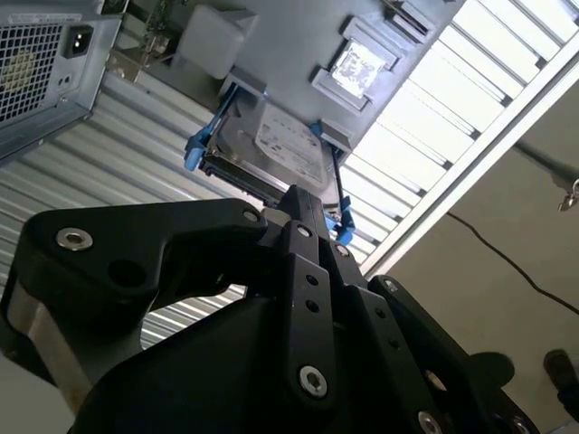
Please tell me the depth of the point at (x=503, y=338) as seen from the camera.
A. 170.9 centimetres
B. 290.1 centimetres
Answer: A
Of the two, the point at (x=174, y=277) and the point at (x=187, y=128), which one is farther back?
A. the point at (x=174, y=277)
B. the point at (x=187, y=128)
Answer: B
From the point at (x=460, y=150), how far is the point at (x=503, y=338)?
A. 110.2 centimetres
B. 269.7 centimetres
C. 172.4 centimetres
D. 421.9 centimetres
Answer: C
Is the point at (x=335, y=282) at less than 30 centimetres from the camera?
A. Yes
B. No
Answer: A
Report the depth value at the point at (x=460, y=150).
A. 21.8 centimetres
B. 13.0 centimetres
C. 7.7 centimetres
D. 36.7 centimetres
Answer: D
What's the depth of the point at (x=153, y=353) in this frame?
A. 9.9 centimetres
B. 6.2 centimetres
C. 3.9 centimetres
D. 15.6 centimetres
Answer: B
